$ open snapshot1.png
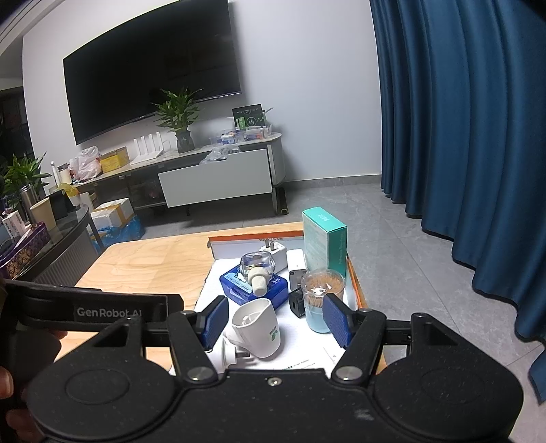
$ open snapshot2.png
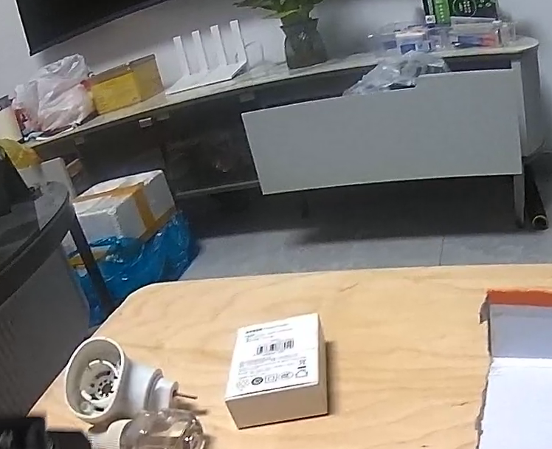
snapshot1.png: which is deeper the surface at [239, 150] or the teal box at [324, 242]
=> The surface at [239, 150].
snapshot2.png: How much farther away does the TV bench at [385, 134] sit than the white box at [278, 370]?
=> 2.7 ft.
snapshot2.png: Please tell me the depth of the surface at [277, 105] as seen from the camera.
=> 4.2 ft.
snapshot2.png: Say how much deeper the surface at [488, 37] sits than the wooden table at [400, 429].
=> 2.9 ft.
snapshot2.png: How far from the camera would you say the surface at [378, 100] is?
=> 3.6 ft.
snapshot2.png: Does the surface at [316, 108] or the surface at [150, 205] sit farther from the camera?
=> The surface at [150, 205].
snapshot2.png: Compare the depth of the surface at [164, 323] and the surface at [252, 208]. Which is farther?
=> The surface at [252, 208].
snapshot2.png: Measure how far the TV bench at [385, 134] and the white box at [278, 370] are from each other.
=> 2.9 ft.
